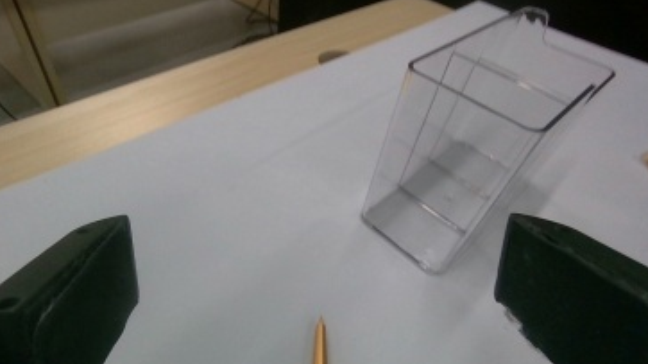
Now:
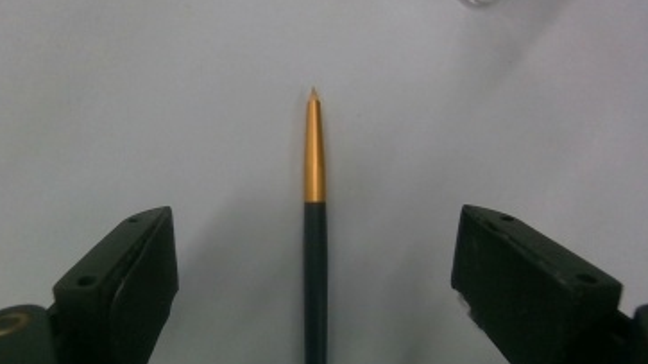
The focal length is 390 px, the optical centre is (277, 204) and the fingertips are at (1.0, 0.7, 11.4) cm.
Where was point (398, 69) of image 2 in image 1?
[382, 309]
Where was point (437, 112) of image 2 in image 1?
[414, 342]
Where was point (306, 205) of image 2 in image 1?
out of view
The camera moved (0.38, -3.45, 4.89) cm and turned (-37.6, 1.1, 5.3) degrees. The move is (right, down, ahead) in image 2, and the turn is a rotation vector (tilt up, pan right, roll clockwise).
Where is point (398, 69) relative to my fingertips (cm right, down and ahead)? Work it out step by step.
In image 1: (382, 309)
Lens distortion: small
Without the rotation = (382, 309) rotated by (37.6, -1.1, -5.3) degrees = (376, 32)
Parallax in y = 32 - 69 = -37 px
Pixels from centre = 32 - 204 = -172 px
Depth = (focal length · move down - pixels from centre · move ahead) / parallax = (390 · (-3.45) - (-172) · 4.89) / (-37) = (-1345.5 - (-841.08)) / (-37) = -504.42 / (-37) = 13.6 cm
Right of the camera = (x - centre x) · depth / focal length = (398 - 277) · 13.6 / 390 = 4.2 cm
Down from the camera = (y - centre y) · depth / focal length = (69 - 204) · 13.6 / 390 = -4.7 cm
From the fingertips = (right, down, depth) - fingertips = (4.2, -4.7, 13.6) - (1.0, 0.7, 11.4) = (3.2, -5.4, 2.2) cm
Would the fingertips close on that exact spot? no
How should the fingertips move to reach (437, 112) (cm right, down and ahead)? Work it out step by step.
In image 1: (414, 342)
Lens distortion: small
Without the rotation = (414, 342) rotated by (37.6, -1.1, -5.3) degrees = (406, 64)
Parallax in y = 64 - 112 = -48 px
Pixels from centre = 64 - 204 = -140 px
Depth = (focal length · move down - pixels from centre · move ahead) / parallax = (390 · (-3.45) - (-140) · 4.89) / (-48) = (-1345.5 - (-684.6)) / (-48) = -660.9 / (-48) = 13.8 cm
Right of the camera = (x - centre x) · depth / focal length = (437 - 277) · 13.8 / 390 = 5.7 cm
Down from the camera = (y - centre y) · depth / focal length = (112 - 204) · 13.8 / 390 = -3.3 cm
From the fingertips = (right, down, depth) - fingertips = (5.7, -3.3, 13.8) - (1.0, 0.7, 11.4) = (4.7, -4.0, 2.4) cm
Would the fingertips close on that exact spot? no
